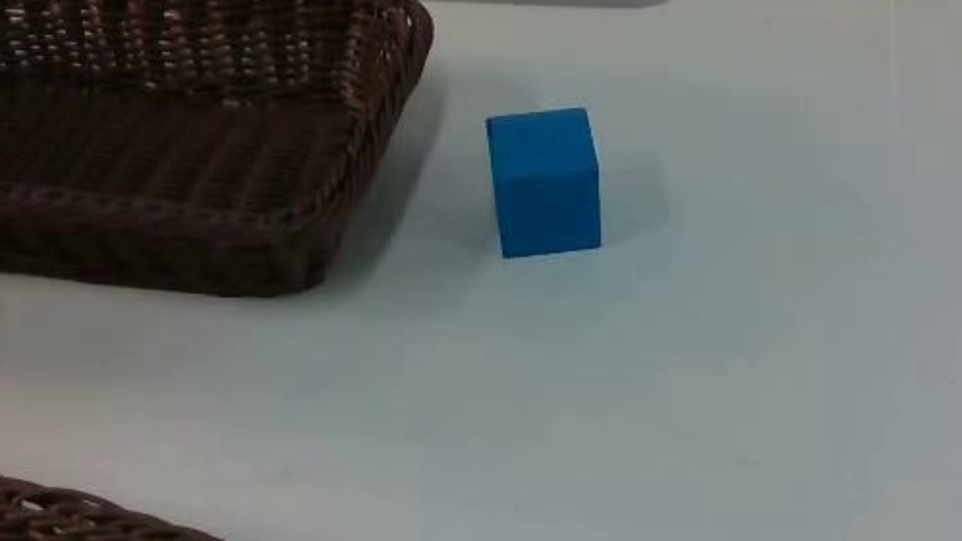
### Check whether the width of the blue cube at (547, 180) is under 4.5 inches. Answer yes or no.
Yes.

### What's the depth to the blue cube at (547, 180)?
It's about 21.6 inches away.

